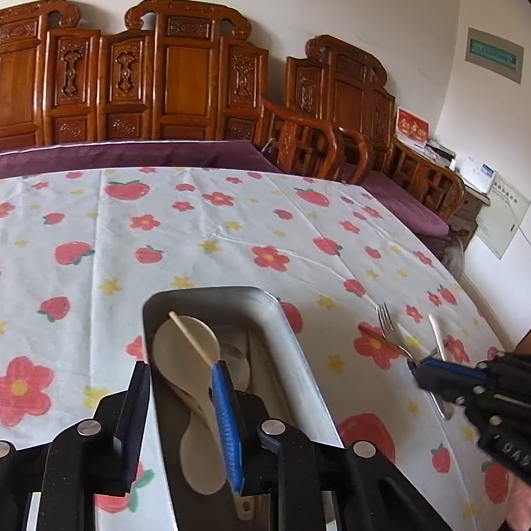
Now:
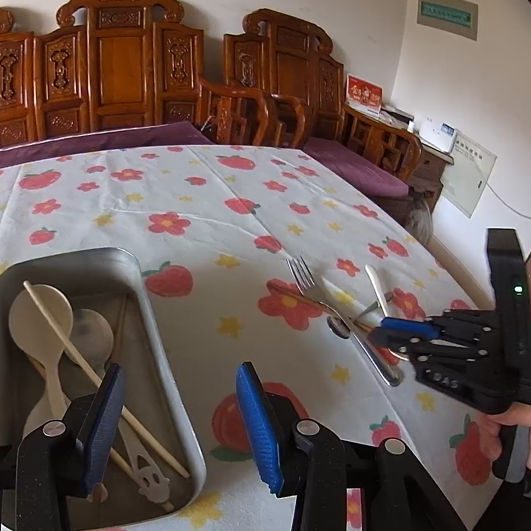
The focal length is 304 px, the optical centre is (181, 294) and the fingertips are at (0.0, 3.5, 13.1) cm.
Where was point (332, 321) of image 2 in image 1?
[409, 363]
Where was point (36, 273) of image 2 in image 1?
[177, 303]
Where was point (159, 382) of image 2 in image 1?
[289, 411]
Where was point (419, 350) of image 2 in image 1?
[485, 406]
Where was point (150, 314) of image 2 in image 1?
[295, 351]
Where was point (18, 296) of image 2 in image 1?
[163, 326]
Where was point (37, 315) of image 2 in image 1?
[186, 346]
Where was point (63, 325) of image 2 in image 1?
[212, 358]
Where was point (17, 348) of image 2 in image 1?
[161, 376]
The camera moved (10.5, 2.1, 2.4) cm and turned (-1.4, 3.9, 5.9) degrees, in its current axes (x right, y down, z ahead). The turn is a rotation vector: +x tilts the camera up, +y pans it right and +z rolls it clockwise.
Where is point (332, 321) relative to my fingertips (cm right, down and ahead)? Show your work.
Same point in image 1: (409, 363)
Lens distortion: too large to triangulate
Estimated depth: about 28.1 cm
Right of the camera: about 15.3 cm
Down from the camera: about 2.7 cm
From the fingertips = (right, down, depth) - fingertips = (15.3, 2.7, 28.1) - (0.0, 3.5, 13.1) = (15.3, -0.8, 15.0) cm
Between the fingers? no
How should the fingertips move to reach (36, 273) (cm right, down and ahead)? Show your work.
Same point in image 1: (177, 303)
Lens distortion: too large to triangulate
Estimated depth: about 24.1 cm
Right of the camera: about -12.6 cm
Down from the camera: about -1.9 cm
From the fingertips = (right, down, depth) - fingertips = (-12.6, -1.9, 24.1) - (0.0, 3.5, 13.1) = (-12.6, -5.4, 11.0) cm
Between the fingers? no
